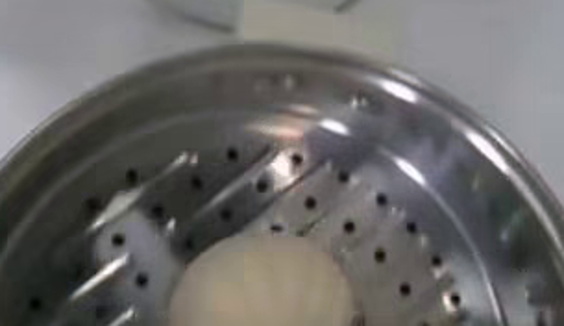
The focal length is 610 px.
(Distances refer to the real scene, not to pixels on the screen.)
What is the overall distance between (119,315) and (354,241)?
12.8 centimetres

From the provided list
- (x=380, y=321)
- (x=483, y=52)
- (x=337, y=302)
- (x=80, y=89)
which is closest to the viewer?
(x=337, y=302)

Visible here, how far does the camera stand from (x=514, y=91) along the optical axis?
54.4 cm

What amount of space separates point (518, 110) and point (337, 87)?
30.4cm

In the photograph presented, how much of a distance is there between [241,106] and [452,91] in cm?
27.8

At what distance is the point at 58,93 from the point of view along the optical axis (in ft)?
1.52

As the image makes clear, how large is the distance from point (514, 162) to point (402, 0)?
11.68 inches

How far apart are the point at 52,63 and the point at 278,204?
246 millimetres

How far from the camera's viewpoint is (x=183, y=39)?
49.7cm

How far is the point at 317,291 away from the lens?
236 millimetres

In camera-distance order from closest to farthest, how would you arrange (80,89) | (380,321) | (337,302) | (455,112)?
(337,302) < (455,112) < (380,321) < (80,89)

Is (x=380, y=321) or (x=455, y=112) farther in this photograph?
(x=380, y=321)

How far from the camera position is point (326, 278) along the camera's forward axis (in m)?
0.24

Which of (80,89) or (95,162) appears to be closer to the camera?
(95,162)

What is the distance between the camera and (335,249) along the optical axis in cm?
32.5

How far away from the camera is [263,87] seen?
299mm

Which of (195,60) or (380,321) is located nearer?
(195,60)

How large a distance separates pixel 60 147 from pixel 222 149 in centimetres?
8.6

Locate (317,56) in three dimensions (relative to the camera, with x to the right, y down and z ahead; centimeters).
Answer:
(1.6, -4.8, 28.8)

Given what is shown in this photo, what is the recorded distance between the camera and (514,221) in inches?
11.43

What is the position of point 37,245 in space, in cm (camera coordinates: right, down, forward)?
(-11.7, 3.9, 28.4)

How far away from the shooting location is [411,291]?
326 mm

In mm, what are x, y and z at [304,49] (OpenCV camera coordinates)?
(10, -52, 289)
